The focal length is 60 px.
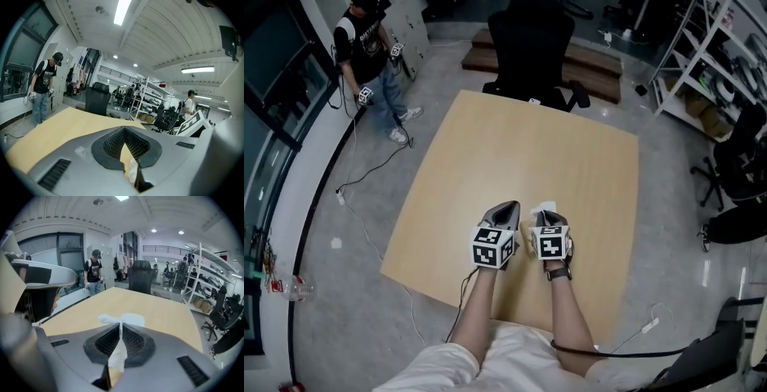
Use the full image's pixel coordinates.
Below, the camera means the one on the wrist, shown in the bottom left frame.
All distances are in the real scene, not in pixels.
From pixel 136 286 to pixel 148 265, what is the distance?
0.43 m

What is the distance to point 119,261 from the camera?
2.58 metres

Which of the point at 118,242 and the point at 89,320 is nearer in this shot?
the point at 89,320

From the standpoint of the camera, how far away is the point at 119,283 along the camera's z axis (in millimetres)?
2856

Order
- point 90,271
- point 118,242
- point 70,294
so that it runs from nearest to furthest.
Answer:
1. point 90,271
2. point 70,294
3. point 118,242

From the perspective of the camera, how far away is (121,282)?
9.342ft

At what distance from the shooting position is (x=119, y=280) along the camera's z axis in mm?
3132

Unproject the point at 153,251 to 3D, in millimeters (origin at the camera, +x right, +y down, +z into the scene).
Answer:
(2731, -3702, 3985)

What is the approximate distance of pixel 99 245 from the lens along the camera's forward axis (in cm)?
141.5

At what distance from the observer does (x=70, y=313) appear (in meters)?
0.35

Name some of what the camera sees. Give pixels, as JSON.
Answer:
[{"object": "white tissue", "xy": [121, 320]}]

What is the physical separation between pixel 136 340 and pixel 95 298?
22.02 inches

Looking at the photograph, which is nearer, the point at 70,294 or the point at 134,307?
the point at 134,307

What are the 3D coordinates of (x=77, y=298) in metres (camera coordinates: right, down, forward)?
(-1.663, 0.136, 1.870)

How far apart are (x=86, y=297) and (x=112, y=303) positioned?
7.128 ft

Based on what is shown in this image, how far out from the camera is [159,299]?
526 millimetres

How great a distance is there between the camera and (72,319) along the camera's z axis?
0.31 meters

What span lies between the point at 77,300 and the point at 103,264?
162.3 cm
